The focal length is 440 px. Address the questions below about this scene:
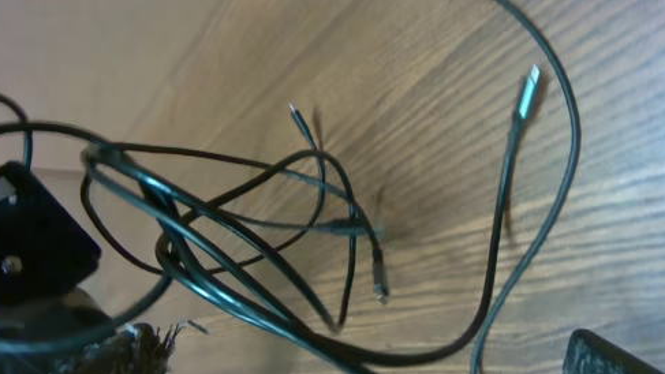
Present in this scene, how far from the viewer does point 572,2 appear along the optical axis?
23.4 centimetres

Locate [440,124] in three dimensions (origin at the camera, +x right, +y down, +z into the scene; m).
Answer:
(0.076, -0.043, 0.304)

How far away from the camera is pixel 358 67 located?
1.220 feet

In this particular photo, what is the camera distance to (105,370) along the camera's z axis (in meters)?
0.076

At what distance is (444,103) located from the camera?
30.2 centimetres

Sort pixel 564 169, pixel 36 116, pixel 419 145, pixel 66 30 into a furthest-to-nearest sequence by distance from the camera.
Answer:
pixel 36 116 → pixel 66 30 → pixel 419 145 → pixel 564 169

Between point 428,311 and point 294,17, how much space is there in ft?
1.028

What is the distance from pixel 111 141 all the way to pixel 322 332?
708 millimetres

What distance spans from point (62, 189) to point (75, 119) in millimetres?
256

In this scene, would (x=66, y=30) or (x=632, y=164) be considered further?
(x=66, y=30)

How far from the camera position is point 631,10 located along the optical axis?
21.1 cm

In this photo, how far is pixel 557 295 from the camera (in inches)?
9.37

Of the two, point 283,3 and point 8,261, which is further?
point 283,3

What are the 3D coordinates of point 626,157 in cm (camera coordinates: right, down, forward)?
(14.9, -1.5, 21.2)

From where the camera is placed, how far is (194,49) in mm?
643

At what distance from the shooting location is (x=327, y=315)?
38.5cm

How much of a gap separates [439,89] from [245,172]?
11.07 inches

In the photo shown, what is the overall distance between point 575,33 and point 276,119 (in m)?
0.306

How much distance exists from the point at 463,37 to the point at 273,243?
0.918 ft

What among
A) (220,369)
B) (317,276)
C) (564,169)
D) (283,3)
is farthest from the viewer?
(220,369)

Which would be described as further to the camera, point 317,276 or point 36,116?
point 36,116

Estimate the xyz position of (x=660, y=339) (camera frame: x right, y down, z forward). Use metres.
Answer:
(0.158, 0.073, 0.199)

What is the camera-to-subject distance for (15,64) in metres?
0.662
